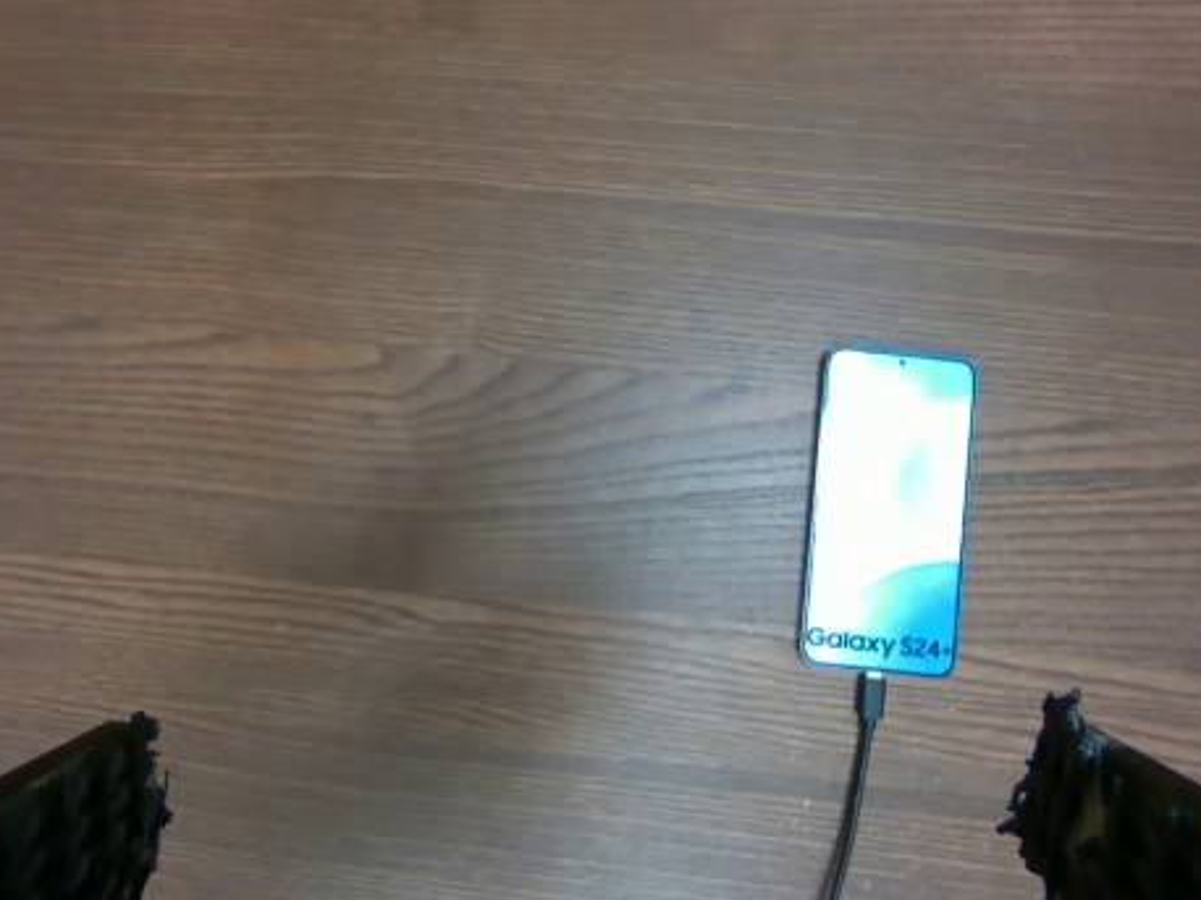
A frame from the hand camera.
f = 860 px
est. length of the phone - 16 centimeters.
the phone span across - 7 centimeters.
viewer distance to the phone - 42 centimeters.
